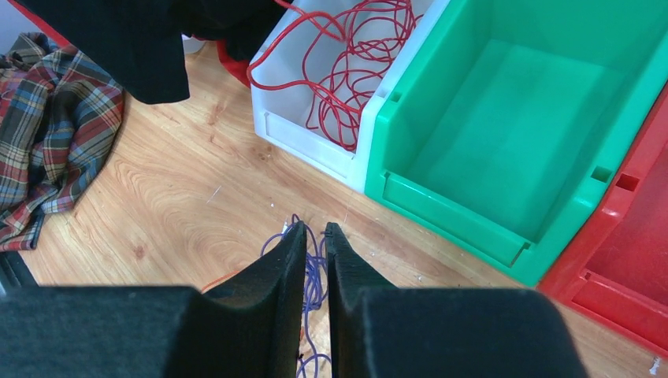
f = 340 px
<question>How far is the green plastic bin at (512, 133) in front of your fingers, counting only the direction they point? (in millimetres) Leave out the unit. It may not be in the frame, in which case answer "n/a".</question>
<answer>112</answer>
